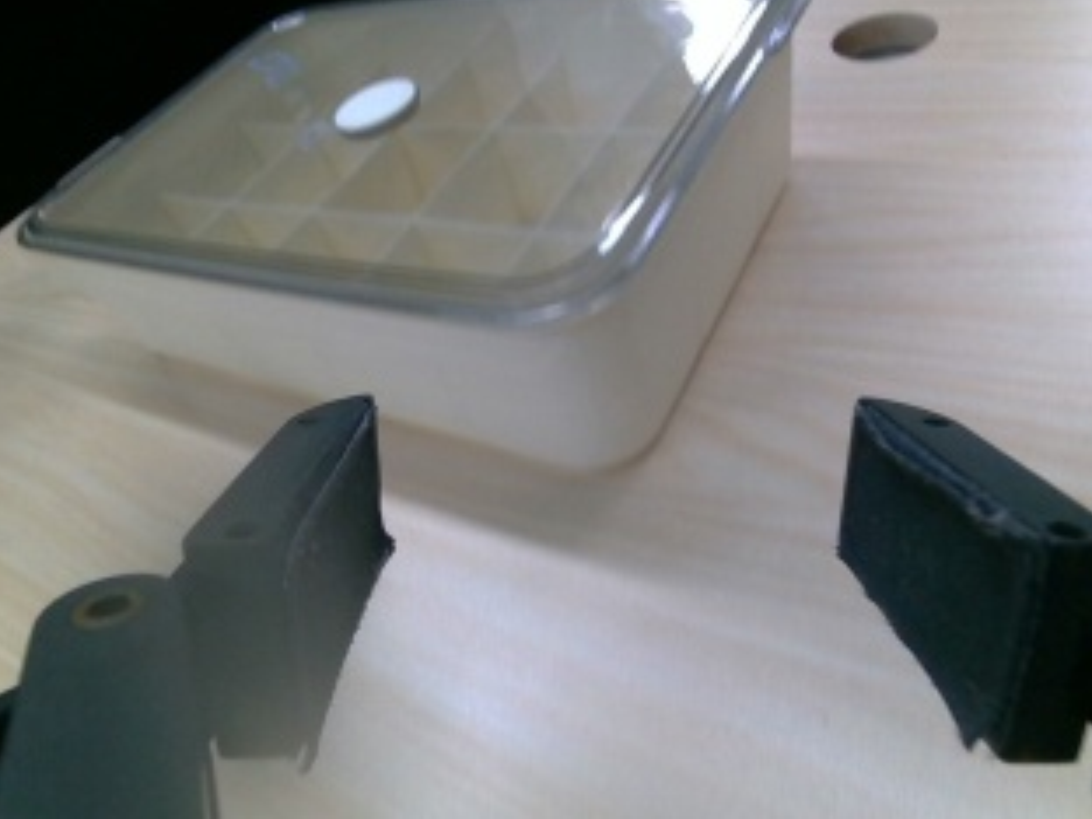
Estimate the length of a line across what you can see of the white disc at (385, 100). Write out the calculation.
Actual size ≈ 3.3 cm
Edge pixels: (338, 125), (413, 87)
Size in pixels = √((413 − 338)² + (125 − 87)²) = 84 px
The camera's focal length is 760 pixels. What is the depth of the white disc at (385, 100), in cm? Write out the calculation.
Distance = focal length × actual size ÷ size in pixels = 760 × 3.3 ÷ 84 = 29.9 cm
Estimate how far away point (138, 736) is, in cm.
5.0
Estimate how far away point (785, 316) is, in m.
0.277
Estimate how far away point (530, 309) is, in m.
0.191
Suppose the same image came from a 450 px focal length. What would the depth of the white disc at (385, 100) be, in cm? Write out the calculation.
Distance = focal length × actual size ÷ size in pixels = 450 × 3.3 ÷ 84 = 17.7 cm
